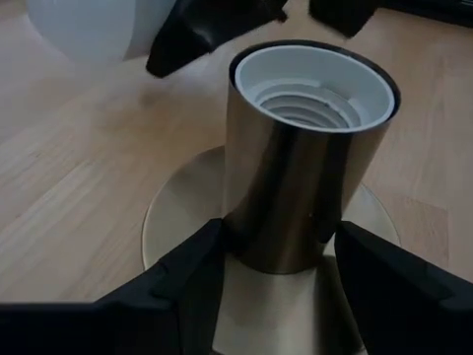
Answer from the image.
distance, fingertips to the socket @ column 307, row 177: 36 mm
